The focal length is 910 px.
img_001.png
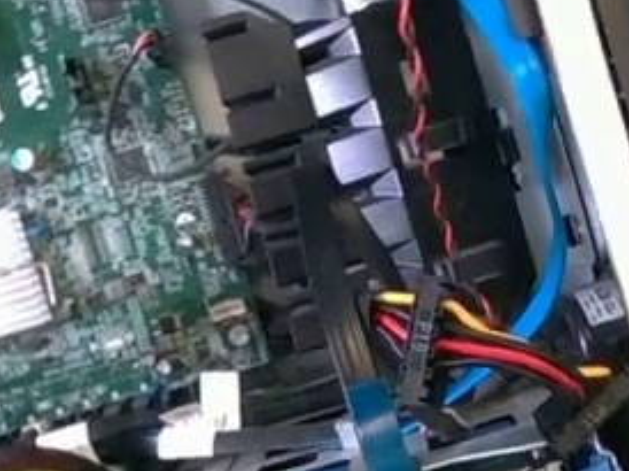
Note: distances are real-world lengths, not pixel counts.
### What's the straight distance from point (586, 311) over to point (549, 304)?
approximately 0.6 in

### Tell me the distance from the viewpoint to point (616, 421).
approximately 8.3 in

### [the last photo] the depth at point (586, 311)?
approximately 8.5 in

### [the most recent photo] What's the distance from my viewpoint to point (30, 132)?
approximately 13.8 in

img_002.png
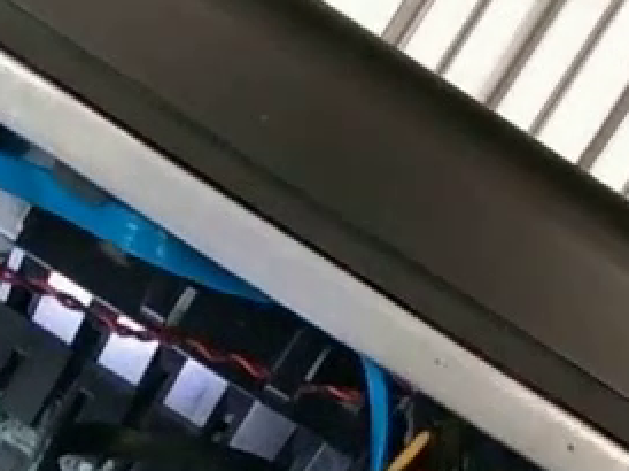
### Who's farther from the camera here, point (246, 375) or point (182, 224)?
point (246, 375)

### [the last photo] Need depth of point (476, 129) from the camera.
approximately 6.3 in

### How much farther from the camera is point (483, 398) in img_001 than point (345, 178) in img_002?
4.3 in

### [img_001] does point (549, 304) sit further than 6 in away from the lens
yes

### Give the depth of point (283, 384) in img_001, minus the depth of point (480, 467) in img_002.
5.7 in

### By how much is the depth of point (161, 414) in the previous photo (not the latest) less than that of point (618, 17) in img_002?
1.7 in

